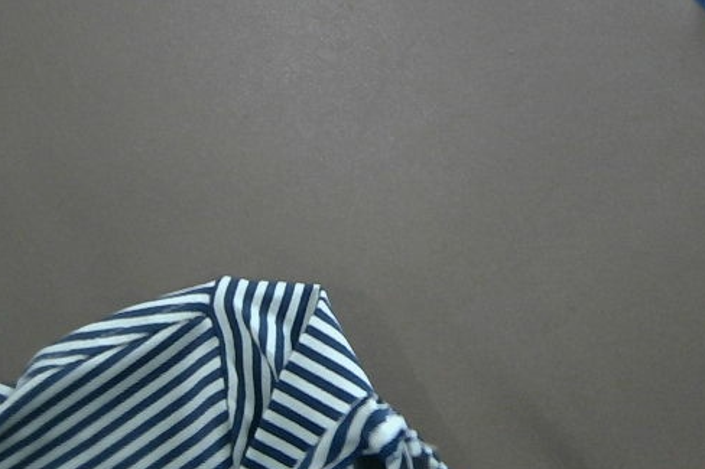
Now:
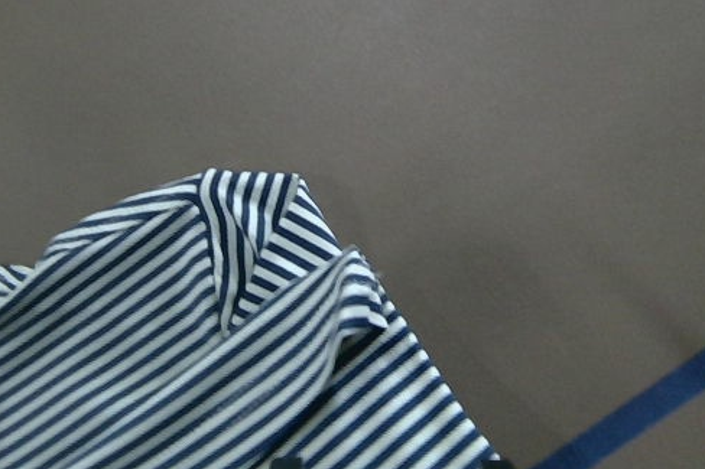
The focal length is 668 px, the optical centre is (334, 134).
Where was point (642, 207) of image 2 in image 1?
[677, 328]
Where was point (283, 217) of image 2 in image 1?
[304, 332]
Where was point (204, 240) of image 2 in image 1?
[217, 357]
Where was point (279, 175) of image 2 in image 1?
[299, 285]
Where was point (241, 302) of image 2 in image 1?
[258, 432]
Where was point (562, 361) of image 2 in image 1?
out of view
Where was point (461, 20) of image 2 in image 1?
[486, 130]
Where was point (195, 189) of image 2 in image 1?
[208, 299]
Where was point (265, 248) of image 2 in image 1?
[284, 369]
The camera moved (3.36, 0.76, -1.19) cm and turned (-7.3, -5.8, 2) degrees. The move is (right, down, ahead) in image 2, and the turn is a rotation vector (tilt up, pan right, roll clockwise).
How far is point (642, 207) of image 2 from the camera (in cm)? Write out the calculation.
In image 1: (677, 328)
Lens distortion: small
Corrected for the turn = (677, 328) rotated by (7.3, 5.8, -2) degrees = (762, 234)
Shift in x = 762 - 642 = 120 px
Pixels from centre = 762 - 334 = 428 px
Depth = (focal length * move right - pixels from centre * move ahead) / shift = (668 * 3.36 - 428 * (-1.19)) / 120 = (2244.48 - (-509.32)) / 120 = 2753.8 / 120 = 22.9 cm
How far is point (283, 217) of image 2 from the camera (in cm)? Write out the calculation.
In image 1: (304, 332)
Lens distortion: small
Corrected for the turn = (304, 332) rotated by (7.3, 5.8, -2) degrees = (377, 242)
Shift in x = 377 - 283 = 94 px
Pixels from centre = 377 - 334 = 43 px
Depth = (focal length * move right - pixels from centre * move ahead) / shift = (668 * 3.36 - 43 * (-1.19)) / 94 = (2244.48 - (-51.17)) / 94 = 2295.65 / 94 = 24.4 cm
